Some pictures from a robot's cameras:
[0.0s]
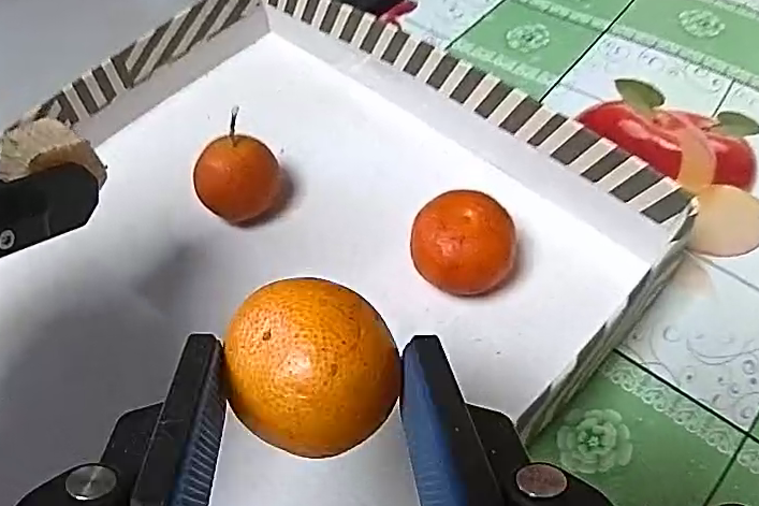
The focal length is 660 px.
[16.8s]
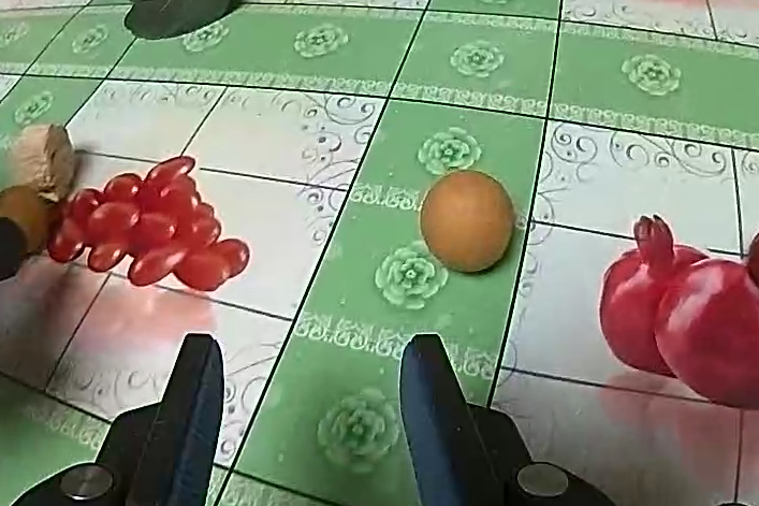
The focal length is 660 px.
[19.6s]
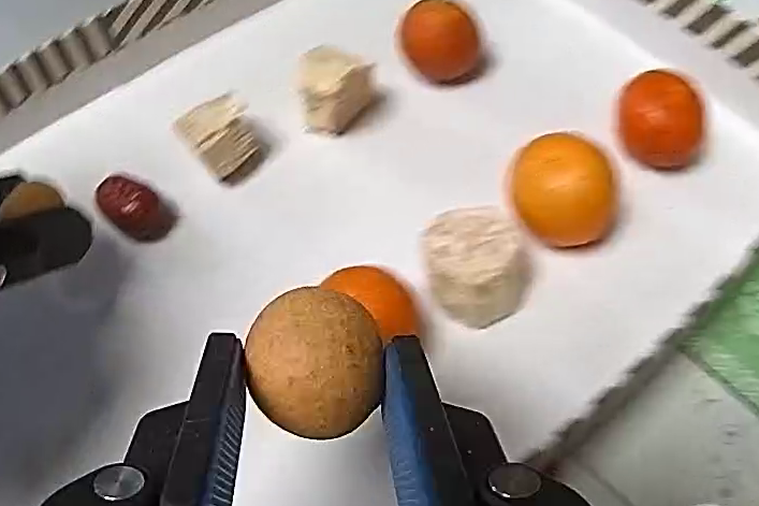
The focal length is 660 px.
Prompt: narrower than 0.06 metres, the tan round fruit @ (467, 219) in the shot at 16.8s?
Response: Yes.

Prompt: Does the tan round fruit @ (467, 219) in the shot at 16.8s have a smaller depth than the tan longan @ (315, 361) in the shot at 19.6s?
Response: No.

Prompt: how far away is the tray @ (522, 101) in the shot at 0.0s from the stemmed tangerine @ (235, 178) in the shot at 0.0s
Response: 0.101 metres.

